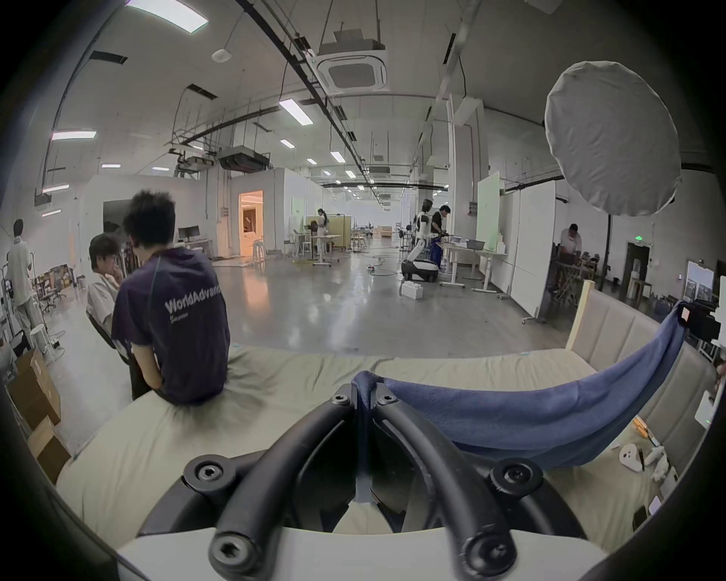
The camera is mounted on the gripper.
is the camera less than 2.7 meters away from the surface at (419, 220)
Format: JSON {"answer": false}
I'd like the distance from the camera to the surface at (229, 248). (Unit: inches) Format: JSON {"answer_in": 246.0}
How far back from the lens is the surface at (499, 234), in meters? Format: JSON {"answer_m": 3.163}
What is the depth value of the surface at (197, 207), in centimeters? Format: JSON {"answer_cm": 533.2}
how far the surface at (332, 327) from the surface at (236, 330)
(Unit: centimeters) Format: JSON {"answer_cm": 109.8}
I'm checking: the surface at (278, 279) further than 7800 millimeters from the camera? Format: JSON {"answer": false}
